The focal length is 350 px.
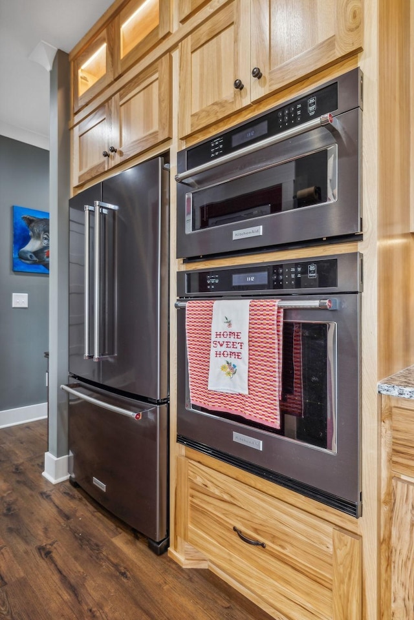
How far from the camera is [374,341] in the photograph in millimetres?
910

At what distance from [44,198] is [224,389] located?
3086 mm

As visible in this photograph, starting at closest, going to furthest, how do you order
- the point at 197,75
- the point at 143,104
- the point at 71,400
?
the point at 197,75 → the point at 143,104 → the point at 71,400

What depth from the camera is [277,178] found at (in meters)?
1.11

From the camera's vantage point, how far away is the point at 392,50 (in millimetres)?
1024

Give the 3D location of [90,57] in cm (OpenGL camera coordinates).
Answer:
(-69, 151, -206)

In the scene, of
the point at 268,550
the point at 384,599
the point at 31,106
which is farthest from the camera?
the point at 31,106

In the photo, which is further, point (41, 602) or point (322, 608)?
point (41, 602)

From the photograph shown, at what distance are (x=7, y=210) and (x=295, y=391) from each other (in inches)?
125

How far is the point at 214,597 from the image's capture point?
1.31 metres

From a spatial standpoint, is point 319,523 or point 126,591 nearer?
point 319,523

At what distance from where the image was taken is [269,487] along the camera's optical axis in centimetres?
113

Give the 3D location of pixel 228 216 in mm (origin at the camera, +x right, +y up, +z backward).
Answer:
(80, 344, -1271)

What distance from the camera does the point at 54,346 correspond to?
221cm

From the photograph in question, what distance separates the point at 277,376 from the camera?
1058mm

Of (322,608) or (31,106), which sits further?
(31,106)

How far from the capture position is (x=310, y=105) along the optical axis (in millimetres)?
1023

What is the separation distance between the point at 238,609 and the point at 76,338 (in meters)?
1.51

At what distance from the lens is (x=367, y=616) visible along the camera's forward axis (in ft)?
3.02

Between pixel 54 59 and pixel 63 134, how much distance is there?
18.6 inches

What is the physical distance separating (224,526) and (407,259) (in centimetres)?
115

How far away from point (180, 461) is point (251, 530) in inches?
15.4

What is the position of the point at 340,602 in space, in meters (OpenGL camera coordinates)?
(0.37, -0.81, -0.96)
